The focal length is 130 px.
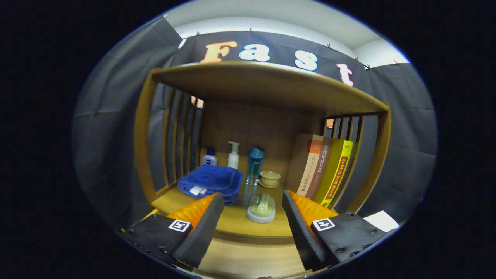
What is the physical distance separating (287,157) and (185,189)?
446 mm

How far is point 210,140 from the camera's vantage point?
0.570 m

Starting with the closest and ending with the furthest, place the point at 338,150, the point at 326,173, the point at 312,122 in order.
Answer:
the point at 338,150
the point at 326,173
the point at 312,122

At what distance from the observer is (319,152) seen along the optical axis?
14.64 inches

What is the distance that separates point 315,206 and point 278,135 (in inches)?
18.81

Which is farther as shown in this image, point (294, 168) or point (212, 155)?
point (212, 155)

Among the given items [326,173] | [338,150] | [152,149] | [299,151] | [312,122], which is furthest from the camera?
[152,149]

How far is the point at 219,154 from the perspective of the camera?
577 millimetres

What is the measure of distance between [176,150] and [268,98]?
0.377 metres

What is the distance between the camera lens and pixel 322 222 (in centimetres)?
6.2

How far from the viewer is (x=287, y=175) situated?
1.857ft

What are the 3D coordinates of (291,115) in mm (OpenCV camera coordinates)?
(181, -154, 540)

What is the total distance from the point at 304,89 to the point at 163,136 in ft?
1.363

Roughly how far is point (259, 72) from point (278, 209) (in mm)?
438

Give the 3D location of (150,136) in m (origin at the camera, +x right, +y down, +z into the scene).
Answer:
(-0.780, -0.068, 0.748)

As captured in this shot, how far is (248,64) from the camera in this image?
19.0cm

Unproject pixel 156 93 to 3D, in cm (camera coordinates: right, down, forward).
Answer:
(-77.0, -46.6, 72.7)

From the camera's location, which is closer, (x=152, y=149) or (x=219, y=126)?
(x=219, y=126)

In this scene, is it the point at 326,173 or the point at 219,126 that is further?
the point at 219,126

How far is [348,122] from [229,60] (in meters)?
1.012

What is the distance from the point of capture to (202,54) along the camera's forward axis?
80.4cm

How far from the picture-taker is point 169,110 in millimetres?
308

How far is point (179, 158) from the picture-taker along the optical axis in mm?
412
